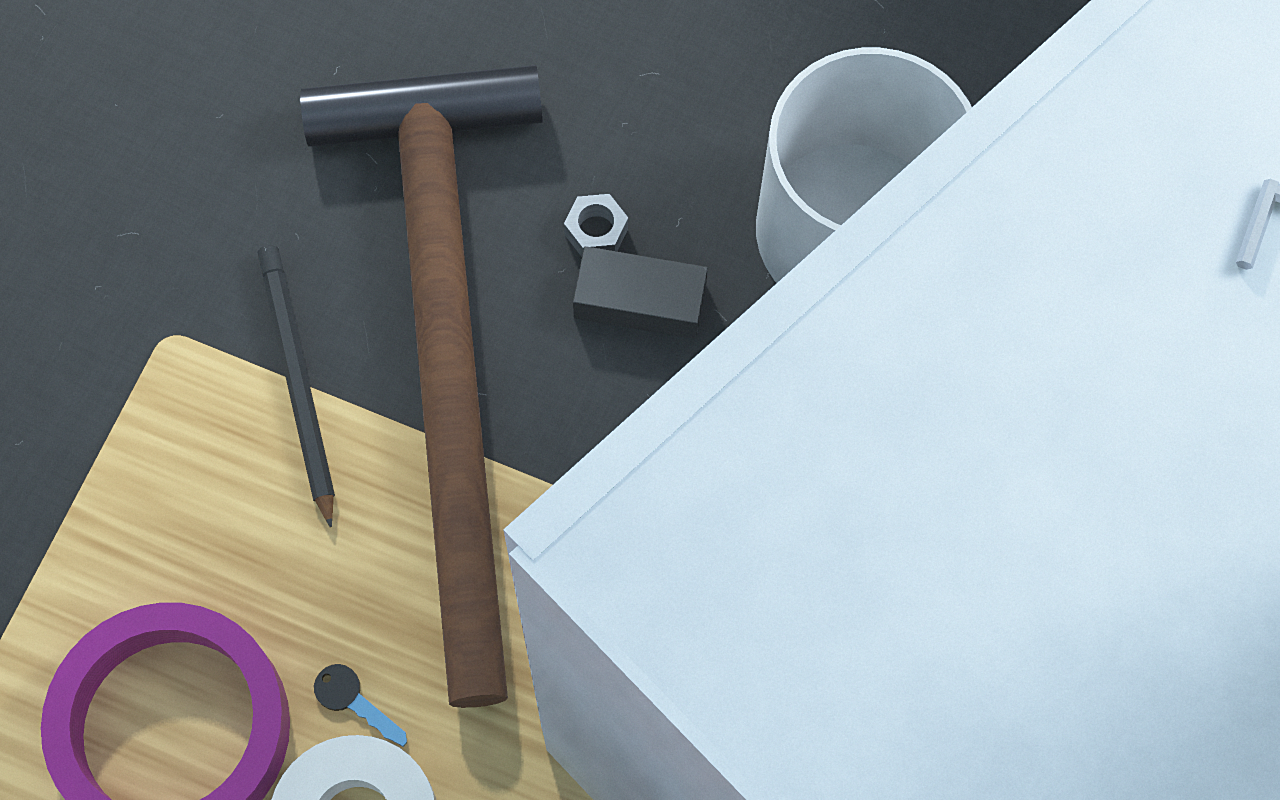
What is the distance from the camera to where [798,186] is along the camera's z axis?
38.10 inches

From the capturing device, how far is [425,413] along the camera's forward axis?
91.0 cm

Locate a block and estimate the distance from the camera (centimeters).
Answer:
(640,292), 93.1 centimeters

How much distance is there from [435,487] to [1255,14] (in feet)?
1.35

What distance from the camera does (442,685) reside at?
88.9 centimetres

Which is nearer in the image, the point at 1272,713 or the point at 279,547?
the point at 1272,713

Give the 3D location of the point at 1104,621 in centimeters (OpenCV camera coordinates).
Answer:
(12.9, 6.2, 57.4)

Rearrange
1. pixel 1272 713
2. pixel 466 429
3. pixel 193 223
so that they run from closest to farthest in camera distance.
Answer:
pixel 1272 713
pixel 466 429
pixel 193 223

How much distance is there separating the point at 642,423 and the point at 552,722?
23.2 cm

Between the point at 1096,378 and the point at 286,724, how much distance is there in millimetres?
420

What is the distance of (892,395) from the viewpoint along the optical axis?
59.5 centimetres

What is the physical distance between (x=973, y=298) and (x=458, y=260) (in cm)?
37.5

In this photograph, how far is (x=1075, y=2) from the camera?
1.01m

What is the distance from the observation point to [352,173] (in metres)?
0.97

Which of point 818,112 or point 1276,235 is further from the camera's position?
point 818,112

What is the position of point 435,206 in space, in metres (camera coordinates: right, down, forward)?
(-0.093, -0.088, 0.936)

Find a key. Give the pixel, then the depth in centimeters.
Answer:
(350, 698), 88.3 centimeters

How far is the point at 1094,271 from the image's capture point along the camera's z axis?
1.997ft

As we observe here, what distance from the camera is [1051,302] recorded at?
60.5 centimetres
